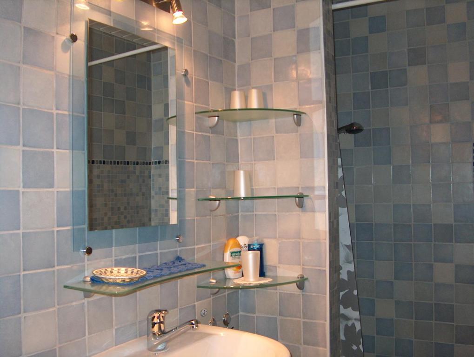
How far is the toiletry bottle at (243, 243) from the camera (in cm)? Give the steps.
Edge pixels: (243, 235), (243, 250)
True span ≈ 5.9 cm
Span in the image = 250 − 235 = 15 px
Focal length ≈ 460 px
Depth = focal length × true span / span in the image = 460 × 5.9 / 15 = 180.9 cm
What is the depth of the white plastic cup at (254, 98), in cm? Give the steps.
Edge pixels: (255, 88), (255, 108)
True span ≈ 7.9 cm
Span in the image = 108 − 88 = 20 px
Depth = focal length × true span / span in the image = 460 × 7.9 / 20 = 181.7 cm
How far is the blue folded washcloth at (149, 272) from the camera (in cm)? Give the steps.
Edge pixels: (90, 280), (205, 265)
True span ≈ 36.5 cm
Span in the image = √((205 − 90)² + (280 − 265)²) = 116 px
Depth = focal length × true span / span in the image = 460 × 36.5 / 116 = 144.7 cm
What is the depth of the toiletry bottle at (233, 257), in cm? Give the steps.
Edge pixels: (232, 237), (232, 279)
True span ≈ 15.7 cm
Span in the image = 279 − 237 = 42 px
Depth = focal length × true span / span in the image = 460 × 15.7 / 42 = 172.0 cm
